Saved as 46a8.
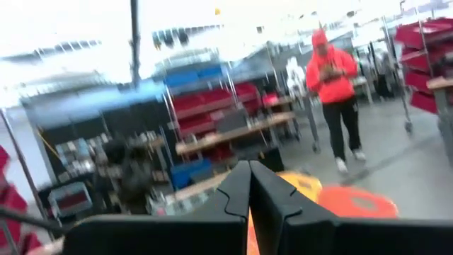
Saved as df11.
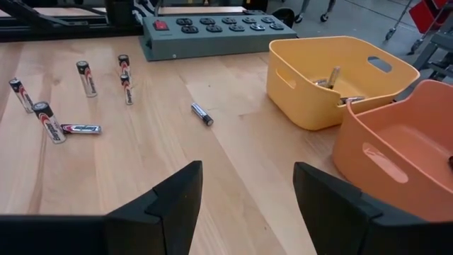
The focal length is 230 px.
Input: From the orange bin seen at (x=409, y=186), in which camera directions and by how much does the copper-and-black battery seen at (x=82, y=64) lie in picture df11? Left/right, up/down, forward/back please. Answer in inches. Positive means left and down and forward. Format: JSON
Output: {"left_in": 13.3, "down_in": -5.1, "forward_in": 3.8}
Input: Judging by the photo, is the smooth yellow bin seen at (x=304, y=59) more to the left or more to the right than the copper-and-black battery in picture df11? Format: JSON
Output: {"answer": "right"}
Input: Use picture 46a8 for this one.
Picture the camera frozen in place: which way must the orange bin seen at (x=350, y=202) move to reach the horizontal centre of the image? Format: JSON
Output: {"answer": "left"}
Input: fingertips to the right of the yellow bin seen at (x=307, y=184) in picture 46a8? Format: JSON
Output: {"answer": false}
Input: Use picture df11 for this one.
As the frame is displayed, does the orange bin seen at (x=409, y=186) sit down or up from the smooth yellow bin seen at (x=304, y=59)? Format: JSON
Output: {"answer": "down"}
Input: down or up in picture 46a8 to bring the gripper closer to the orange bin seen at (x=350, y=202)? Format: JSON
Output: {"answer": "down"}
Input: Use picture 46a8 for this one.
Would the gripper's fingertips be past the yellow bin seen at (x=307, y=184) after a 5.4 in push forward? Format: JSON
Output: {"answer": false}
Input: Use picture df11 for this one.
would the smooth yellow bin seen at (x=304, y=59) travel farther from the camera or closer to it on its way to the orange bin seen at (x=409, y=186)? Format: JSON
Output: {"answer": "closer"}
